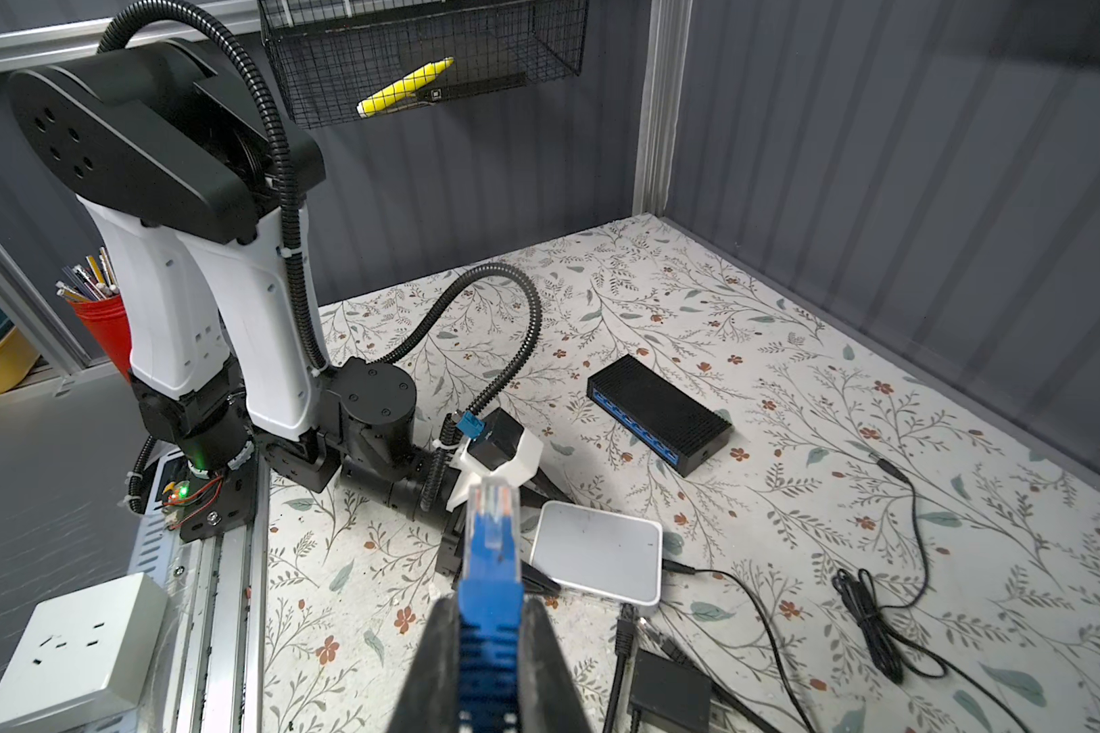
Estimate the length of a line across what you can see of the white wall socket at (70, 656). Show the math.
Actual span ≈ 10.5 cm
Edge pixels: (23, 634), (141, 690)
Span in the image = √((141 − 23)² + (690 − 634)²) = 131 px
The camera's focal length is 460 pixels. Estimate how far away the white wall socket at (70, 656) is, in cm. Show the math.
Distance = focal length × actual span / span in the image = 460 × 10.5 / 131 = 36.9 cm
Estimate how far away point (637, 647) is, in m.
0.346
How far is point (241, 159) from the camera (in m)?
0.294
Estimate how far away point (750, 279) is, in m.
0.676
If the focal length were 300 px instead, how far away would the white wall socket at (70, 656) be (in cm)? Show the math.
Distance = focal length × actual span / span in the image = 300 × 10.5 / 131 = 24.0 cm
